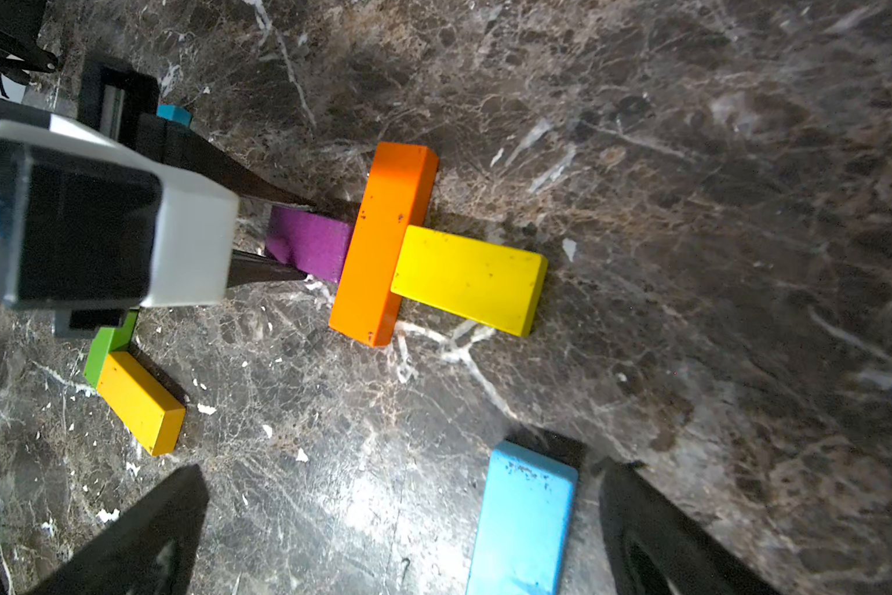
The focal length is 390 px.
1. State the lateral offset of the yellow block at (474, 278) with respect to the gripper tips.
Right 0.031 m.
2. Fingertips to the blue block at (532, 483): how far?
0.066 m.
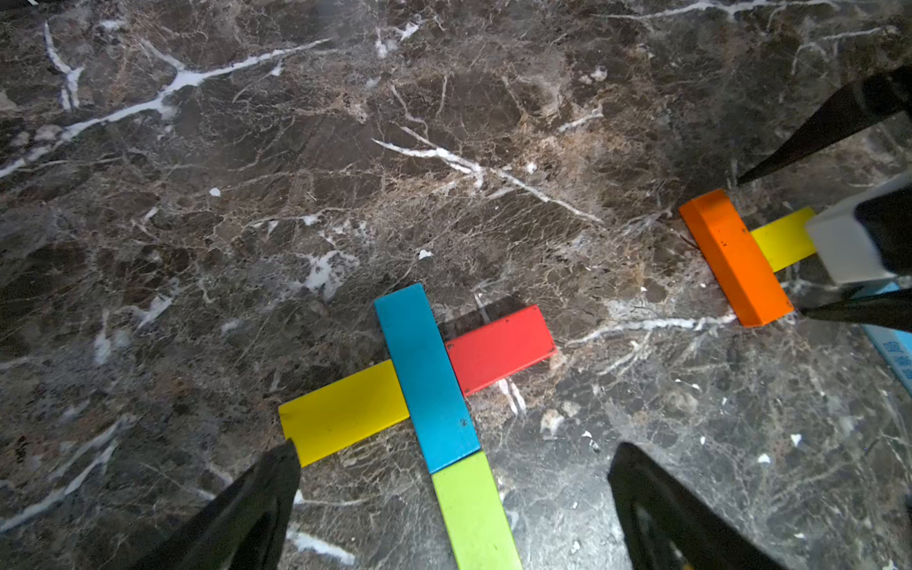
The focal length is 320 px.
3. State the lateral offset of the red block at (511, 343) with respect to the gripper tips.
Right 0.036 m.
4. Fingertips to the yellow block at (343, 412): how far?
0.088 m.
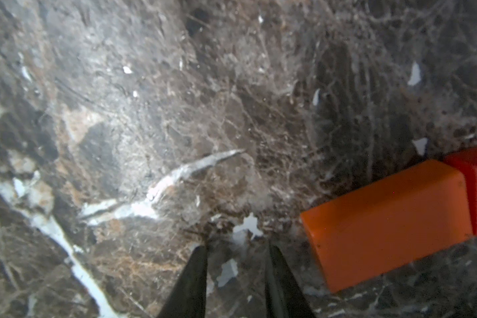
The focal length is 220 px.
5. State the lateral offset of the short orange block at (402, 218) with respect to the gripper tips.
Right 0.065 m.
